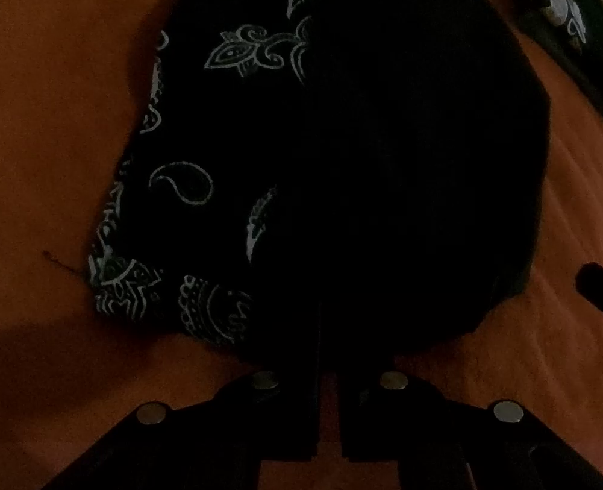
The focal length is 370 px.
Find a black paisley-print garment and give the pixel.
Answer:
(210, 139)

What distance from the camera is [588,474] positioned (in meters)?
0.044

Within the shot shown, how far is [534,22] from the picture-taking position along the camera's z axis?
1.059 ft

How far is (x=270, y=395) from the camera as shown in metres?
0.078

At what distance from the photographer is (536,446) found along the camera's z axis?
53 mm

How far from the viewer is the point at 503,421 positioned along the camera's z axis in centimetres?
6.1
